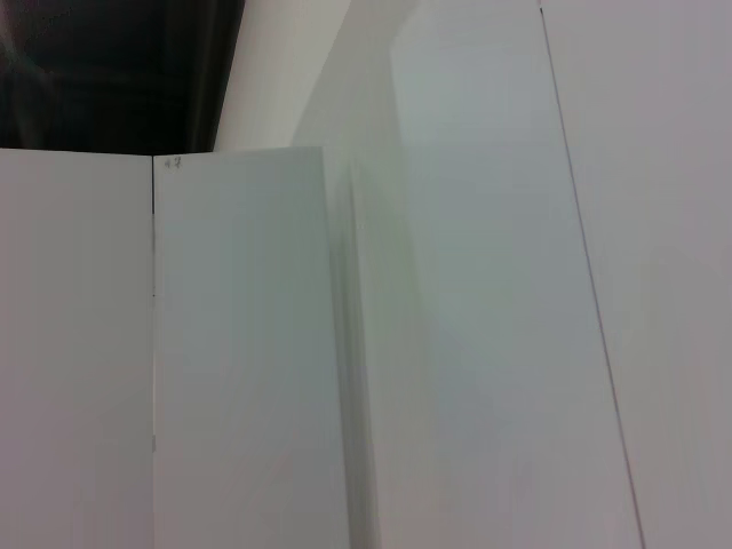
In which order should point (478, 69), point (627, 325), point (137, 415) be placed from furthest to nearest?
point (137, 415) → point (478, 69) → point (627, 325)

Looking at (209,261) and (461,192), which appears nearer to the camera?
(461,192)

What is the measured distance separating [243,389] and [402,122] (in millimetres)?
474

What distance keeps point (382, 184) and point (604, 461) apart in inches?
19.09

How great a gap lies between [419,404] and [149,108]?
10.808 feet

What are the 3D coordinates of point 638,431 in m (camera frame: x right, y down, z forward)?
(0.189, 0.111, 0.499)

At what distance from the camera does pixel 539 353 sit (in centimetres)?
60.0

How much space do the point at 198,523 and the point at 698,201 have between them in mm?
822

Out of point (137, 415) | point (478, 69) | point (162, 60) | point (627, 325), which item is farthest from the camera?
point (162, 60)

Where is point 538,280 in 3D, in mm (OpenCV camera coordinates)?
(142, 4, 599)

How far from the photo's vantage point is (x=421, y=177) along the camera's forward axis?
2.591 ft

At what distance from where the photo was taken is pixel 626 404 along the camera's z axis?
1.674 feet

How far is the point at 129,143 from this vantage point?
3616mm

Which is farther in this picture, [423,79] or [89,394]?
[89,394]

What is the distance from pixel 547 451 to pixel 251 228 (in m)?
0.669

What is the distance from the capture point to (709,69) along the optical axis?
439 mm

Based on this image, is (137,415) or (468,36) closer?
(468,36)

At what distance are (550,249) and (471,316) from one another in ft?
0.467

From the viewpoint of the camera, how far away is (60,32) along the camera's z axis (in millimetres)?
3720

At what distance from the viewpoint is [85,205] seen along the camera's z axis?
111.5 centimetres

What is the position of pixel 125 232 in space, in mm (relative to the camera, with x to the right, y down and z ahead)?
(-395, -70, 1108)

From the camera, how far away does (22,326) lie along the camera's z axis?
1047 mm

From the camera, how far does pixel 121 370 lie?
104.7cm
